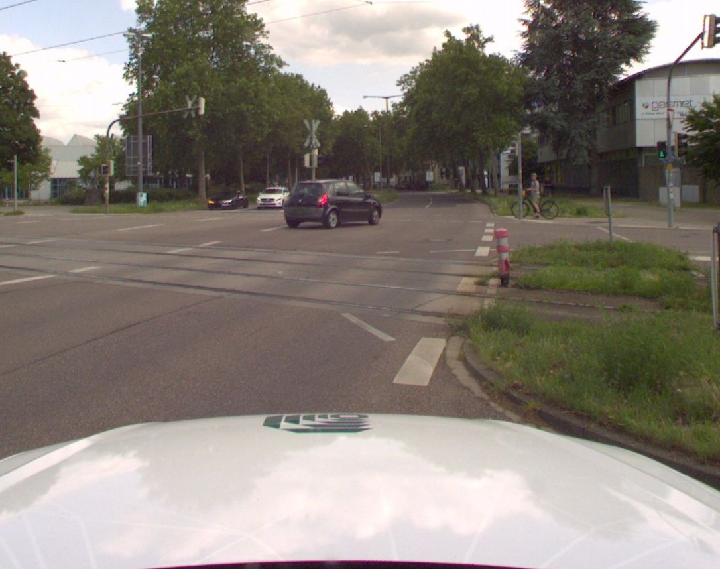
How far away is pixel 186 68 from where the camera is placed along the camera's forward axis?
140 feet

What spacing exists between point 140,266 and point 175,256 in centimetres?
172

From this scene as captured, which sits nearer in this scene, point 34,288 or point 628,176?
point 34,288

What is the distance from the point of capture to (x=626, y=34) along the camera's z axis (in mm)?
47701

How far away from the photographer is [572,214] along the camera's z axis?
27.4 m

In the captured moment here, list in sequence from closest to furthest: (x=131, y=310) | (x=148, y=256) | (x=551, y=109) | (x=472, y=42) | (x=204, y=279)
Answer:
(x=131, y=310)
(x=204, y=279)
(x=148, y=256)
(x=472, y=42)
(x=551, y=109)

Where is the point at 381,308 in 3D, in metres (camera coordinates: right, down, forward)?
(0.22, 0.25, 7.94)

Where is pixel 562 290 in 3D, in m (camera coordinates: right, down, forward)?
(2.73, 0.03, 9.24)

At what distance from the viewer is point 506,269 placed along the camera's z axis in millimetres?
11182

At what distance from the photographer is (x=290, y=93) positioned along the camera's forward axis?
71.1m

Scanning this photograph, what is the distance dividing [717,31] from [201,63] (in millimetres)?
34449

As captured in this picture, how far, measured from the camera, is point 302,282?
1003 centimetres

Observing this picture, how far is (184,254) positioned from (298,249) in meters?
2.59

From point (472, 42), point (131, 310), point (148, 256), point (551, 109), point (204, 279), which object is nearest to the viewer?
point (131, 310)

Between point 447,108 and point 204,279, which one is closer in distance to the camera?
point 204,279

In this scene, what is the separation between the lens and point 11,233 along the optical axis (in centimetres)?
2079

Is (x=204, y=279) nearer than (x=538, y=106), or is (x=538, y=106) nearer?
(x=204, y=279)

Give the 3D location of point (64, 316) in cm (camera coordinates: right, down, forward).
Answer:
(-333, 35, 711)

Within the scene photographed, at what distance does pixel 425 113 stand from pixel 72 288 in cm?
5216

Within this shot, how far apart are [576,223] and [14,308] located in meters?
19.8

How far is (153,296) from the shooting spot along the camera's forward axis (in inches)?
337

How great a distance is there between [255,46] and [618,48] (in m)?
26.5

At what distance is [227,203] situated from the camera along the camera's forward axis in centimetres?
4174
